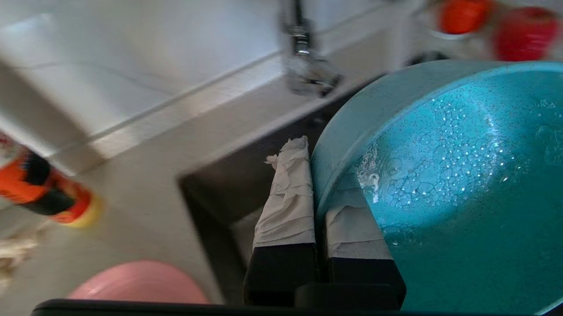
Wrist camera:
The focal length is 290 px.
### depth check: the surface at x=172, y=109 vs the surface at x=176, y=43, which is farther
The surface at x=172, y=109.

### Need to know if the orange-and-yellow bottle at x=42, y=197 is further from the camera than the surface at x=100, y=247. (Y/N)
N.

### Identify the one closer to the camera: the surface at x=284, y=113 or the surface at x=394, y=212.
The surface at x=394, y=212.

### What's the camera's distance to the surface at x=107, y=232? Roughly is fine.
Roughly 38 cm.

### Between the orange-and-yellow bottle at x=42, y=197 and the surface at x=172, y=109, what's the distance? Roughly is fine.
Roughly 21 cm.

